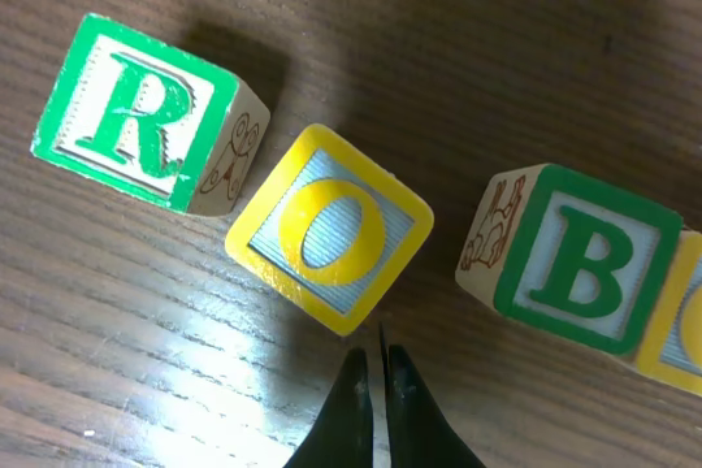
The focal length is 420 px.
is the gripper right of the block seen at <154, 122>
Yep.
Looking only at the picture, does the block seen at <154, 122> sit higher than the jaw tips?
Yep.
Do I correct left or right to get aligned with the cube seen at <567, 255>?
right
